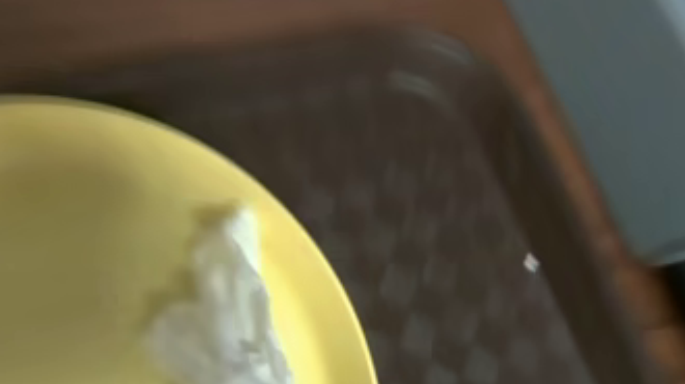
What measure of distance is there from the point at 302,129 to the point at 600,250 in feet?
0.400

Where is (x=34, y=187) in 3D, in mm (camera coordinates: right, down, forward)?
(-91, -2, 188)

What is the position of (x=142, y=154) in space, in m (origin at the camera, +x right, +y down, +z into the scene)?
(-0.059, -0.011, 0.191)

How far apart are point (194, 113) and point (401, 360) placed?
106mm

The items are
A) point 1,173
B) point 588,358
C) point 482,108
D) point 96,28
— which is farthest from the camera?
point 482,108

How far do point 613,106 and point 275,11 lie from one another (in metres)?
0.131

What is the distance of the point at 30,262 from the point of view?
18.5 centimetres

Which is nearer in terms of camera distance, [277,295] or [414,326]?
[277,295]

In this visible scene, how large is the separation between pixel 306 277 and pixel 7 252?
8.8 centimetres

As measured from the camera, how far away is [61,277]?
187 mm

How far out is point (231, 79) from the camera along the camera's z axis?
9.22 inches

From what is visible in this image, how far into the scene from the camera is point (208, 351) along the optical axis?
19.1 centimetres

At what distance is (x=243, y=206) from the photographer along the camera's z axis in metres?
0.196

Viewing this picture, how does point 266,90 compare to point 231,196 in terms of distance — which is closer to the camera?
point 231,196

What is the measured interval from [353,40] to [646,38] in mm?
101

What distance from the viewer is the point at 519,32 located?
0.299m

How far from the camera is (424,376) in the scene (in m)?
0.221

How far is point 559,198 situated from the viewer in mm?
267

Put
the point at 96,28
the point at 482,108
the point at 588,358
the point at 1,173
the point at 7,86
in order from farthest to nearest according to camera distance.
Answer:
1. the point at 482,108
2. the point at 588,358
3. the point at 96,28
4. the point at 7,86
5. the point at 1,173

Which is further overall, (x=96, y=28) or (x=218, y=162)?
(x=96, y=28)

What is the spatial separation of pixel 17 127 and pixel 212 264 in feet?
0.222

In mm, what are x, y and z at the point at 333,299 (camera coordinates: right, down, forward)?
(-3, 31, 194)

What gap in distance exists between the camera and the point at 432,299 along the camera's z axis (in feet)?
0.765
